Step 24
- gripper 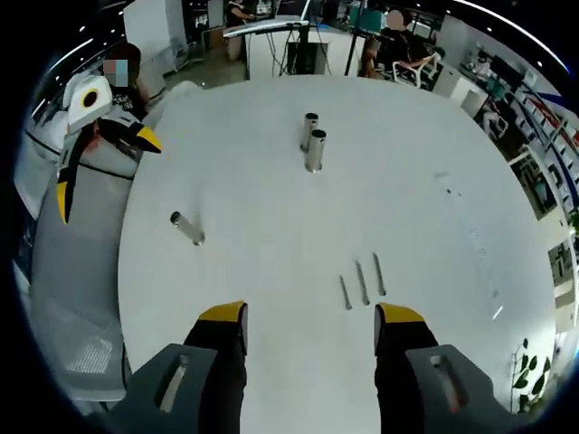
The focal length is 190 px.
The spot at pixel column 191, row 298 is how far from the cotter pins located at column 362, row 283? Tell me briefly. Estimated: 203 mm.
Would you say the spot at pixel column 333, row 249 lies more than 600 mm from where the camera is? no
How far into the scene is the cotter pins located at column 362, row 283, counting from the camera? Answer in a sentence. The camera is 207 mm from the cotter pins located at column 362, row 283.
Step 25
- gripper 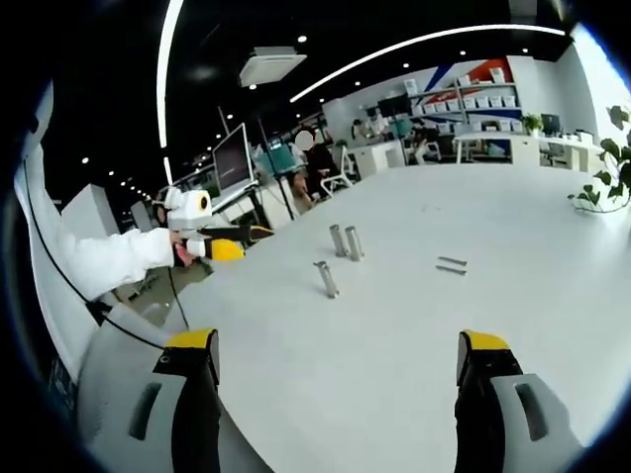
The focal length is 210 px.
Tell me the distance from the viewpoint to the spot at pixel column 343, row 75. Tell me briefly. Estimated at 4356 mm.
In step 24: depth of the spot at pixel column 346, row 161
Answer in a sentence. The depth is 291 mm.
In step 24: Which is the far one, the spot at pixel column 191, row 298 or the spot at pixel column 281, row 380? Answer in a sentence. The spot at pixel column 191, row 298 is more distant.
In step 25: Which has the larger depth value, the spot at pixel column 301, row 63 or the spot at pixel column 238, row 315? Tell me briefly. the spot at pixel column 301, row 63
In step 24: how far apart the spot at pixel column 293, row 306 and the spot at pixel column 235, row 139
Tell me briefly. Best guess: 283 mm.
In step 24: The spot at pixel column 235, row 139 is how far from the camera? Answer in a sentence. The spot at pixel column 235, row 139 sits about 305 mm away.
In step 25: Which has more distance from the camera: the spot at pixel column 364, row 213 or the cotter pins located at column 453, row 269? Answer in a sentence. It's the spot at pixel column 364, row 213.
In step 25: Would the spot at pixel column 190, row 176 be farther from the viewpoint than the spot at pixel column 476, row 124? yes
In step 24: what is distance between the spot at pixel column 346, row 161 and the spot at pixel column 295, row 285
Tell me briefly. About 204 mm apart.
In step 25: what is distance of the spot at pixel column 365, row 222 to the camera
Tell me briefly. Approximately 544 mm.
